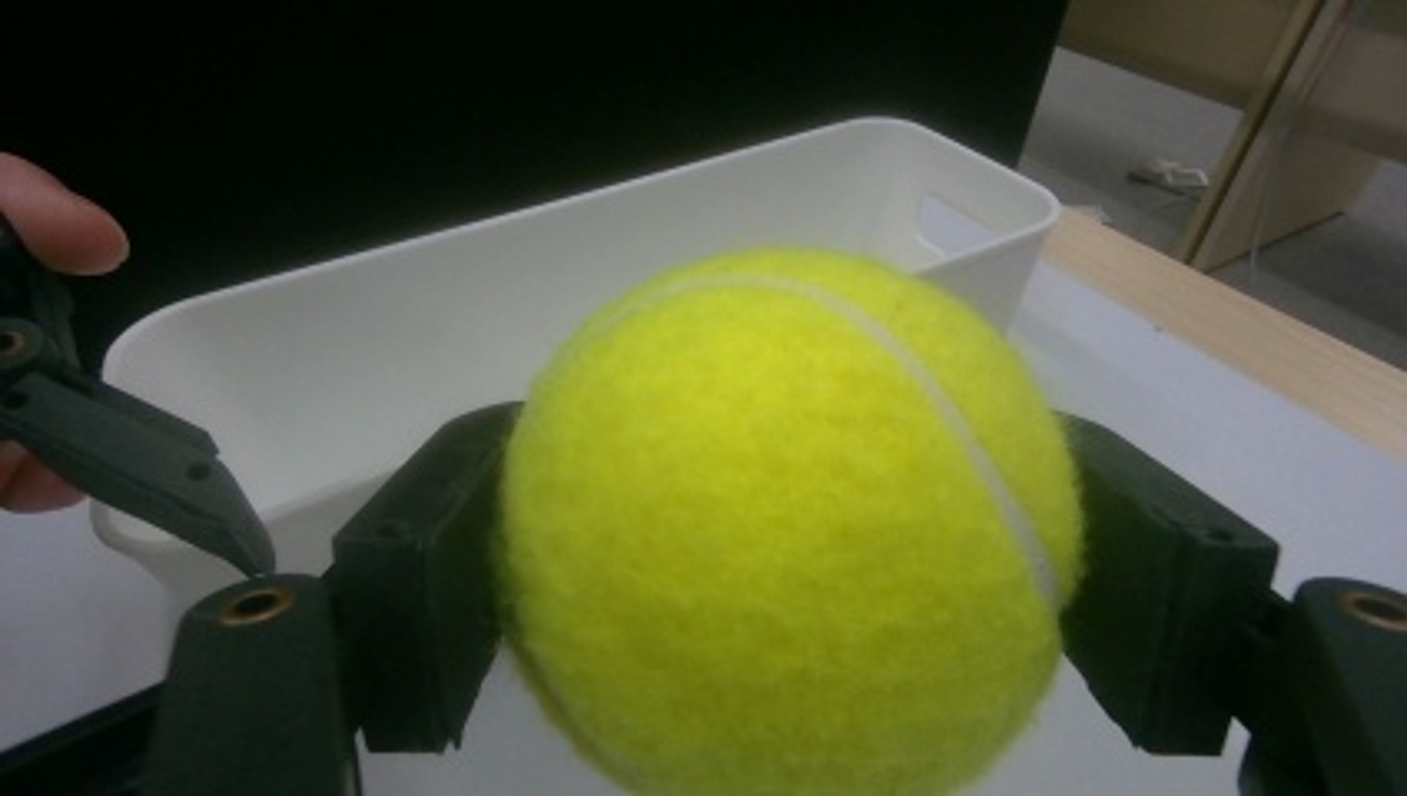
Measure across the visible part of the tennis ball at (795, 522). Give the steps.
Actual size ~ 6.2 cm
Edge pixels: (502, 522), (1080, 522)
Apparent size = 1080 - 502 = 578 px
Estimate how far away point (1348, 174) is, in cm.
163.2
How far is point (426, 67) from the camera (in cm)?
92.2
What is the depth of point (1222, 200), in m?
1.456
